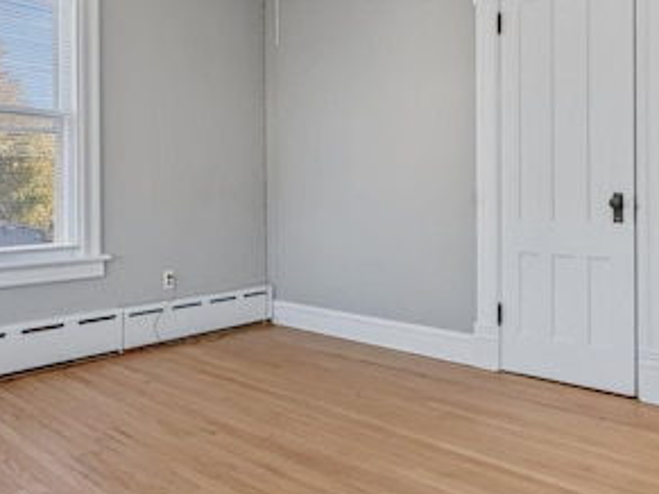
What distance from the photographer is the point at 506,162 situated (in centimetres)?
370

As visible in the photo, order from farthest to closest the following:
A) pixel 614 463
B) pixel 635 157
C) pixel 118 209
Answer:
pixel 118 209, pixel 635 157, pixel 614 463

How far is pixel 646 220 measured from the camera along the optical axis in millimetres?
3254

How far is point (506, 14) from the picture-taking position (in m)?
3.61

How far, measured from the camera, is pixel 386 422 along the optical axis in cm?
293

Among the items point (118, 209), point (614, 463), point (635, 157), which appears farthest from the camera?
point (118, 209)

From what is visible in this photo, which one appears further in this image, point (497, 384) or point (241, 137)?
point (241, 137)

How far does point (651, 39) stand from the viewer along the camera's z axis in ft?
10.3

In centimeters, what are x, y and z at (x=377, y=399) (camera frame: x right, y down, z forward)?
(23, 78, 324)

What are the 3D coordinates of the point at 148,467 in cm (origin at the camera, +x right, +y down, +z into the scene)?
(-72, 85, 236)

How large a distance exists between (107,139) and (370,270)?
2057 millimetres

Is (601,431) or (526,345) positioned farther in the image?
(526,345)

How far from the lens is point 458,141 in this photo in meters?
3.92

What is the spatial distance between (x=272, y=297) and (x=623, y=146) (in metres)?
2.83

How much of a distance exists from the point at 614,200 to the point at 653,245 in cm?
29

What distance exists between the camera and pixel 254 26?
4752 millimetres

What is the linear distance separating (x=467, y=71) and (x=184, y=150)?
2040mm

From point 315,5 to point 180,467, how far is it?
11.5 feet

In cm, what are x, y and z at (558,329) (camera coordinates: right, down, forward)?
(127, 45, 361)

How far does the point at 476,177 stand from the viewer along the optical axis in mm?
3836

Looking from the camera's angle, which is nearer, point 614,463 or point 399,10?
point 614,463

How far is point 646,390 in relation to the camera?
10.9 feet

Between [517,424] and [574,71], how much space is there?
192 centimetres
